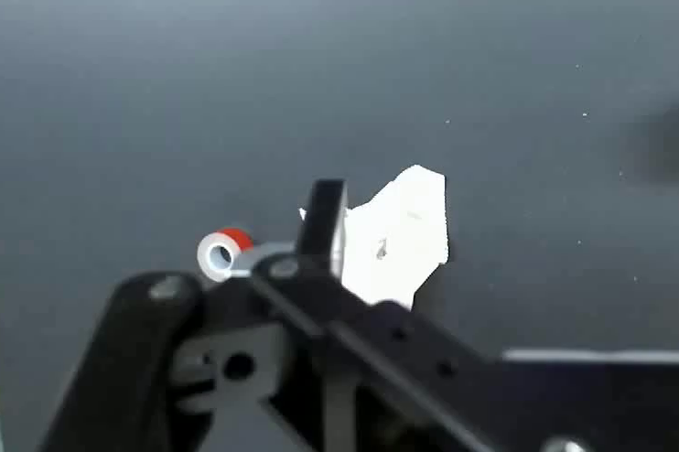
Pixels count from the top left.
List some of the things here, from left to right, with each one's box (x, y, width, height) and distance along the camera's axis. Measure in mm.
- red tape roll: [197, 227, 56, 56]; 682 mm
- white crumpled tissue: [341, 165, 107, 144]; 622 mm

